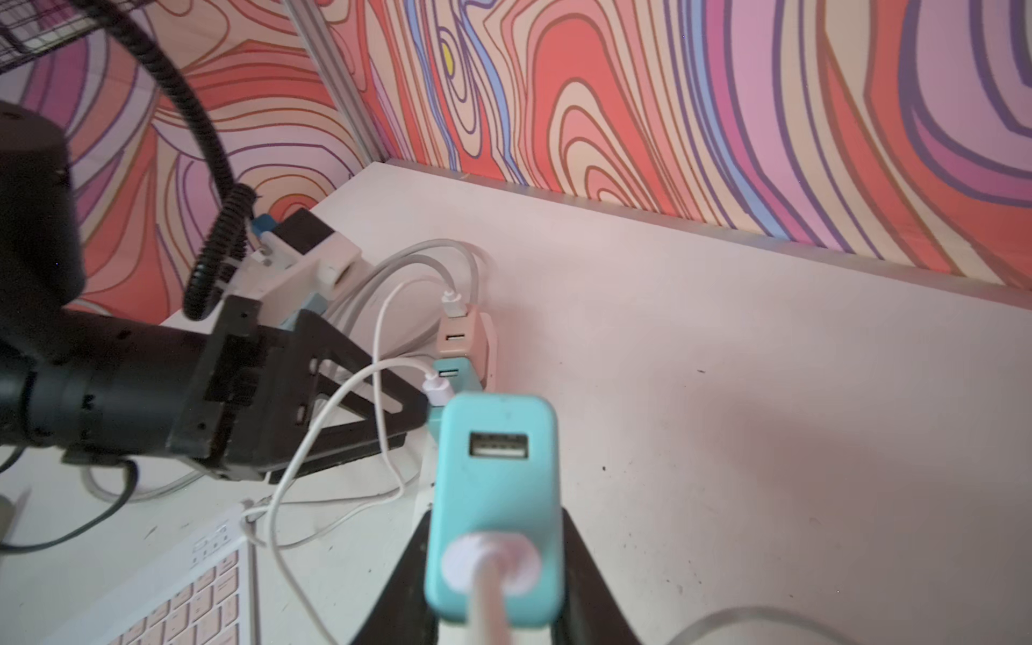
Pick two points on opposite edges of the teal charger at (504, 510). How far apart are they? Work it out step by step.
True span ≈ 2.6 cm
Edges: (433, 505), (561, 514)
Span in the image = √((561 - 433)² + (514 - 505)²) = 128 px
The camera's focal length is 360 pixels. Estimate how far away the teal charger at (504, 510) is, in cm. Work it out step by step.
Depth = focal length · true span / span in the image = 360 · 2.6 / 128 = 7.3 cm
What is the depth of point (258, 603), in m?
0.235
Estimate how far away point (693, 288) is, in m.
0.292
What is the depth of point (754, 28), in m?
0.251
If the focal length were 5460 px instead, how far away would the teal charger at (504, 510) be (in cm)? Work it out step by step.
Depth = focal length · true span / span in the image = 5460 · 2.6 / 128 = 110.9 cm
